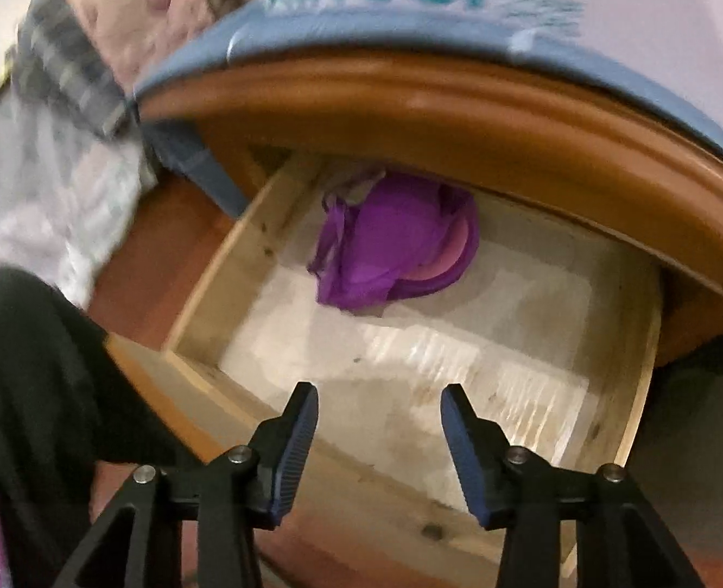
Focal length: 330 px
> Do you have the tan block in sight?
no
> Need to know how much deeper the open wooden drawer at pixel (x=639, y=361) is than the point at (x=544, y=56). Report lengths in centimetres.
10.0 cm
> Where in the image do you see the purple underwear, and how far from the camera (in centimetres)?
(x=395, y=257), 24.2 cm
